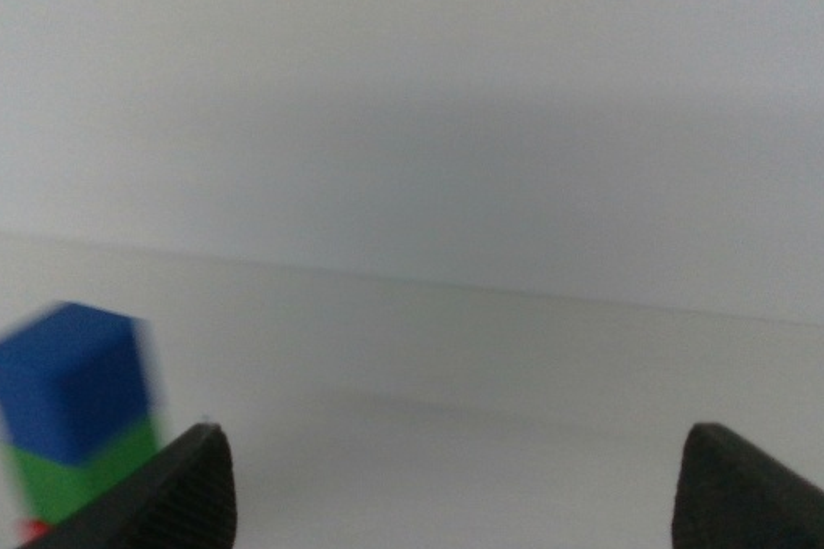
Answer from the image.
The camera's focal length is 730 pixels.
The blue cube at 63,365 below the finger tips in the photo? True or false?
false
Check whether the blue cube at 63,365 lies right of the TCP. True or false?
false
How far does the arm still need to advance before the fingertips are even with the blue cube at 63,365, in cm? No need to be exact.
18 centimeters
